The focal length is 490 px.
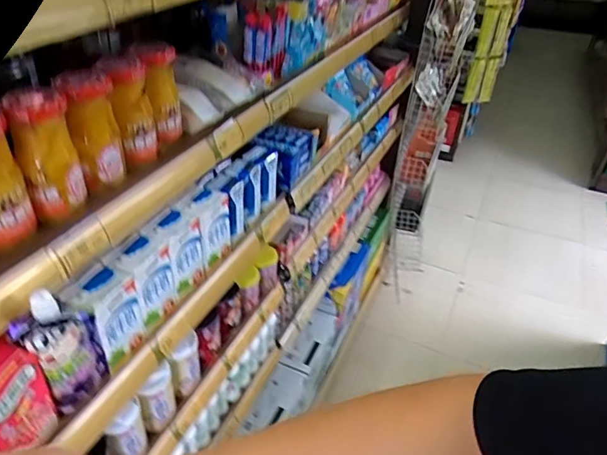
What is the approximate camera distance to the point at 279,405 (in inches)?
49.01

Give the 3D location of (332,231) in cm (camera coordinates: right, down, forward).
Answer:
(7.7, 1.1, 135.1)

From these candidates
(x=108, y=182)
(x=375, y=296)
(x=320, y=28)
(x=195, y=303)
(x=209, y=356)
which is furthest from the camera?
(x=375, y=296)

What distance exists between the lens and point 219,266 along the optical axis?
0.732 metres

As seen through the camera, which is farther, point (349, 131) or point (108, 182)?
point (349, 131)

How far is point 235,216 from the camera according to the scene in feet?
2.404

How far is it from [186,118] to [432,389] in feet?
1.557

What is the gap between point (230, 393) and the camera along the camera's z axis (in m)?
0.976

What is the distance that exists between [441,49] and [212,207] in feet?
3.206

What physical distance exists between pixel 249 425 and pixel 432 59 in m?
1.102

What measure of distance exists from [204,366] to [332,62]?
67.2 centimetres

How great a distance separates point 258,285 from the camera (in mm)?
926

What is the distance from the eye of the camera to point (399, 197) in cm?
192.3

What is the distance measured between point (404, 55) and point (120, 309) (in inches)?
47.80

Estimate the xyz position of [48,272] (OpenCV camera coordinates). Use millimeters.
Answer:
(-248, 44, 471)

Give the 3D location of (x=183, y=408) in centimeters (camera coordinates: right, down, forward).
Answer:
(-19.3, 29.2, 78.8)

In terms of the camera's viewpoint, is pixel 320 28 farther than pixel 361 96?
No

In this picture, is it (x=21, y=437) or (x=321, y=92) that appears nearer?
(x=21, y=437)

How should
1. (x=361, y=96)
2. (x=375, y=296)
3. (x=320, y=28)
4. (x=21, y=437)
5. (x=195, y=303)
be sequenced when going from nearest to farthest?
(x=21, y=437) → (x=195, y=303) → (x=320, y=28) → (x=361, y=96) → (x=375, y=296)

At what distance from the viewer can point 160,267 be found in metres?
0.596

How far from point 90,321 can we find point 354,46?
0.907 metres

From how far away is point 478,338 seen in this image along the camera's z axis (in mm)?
2049

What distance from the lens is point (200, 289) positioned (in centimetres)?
69.8
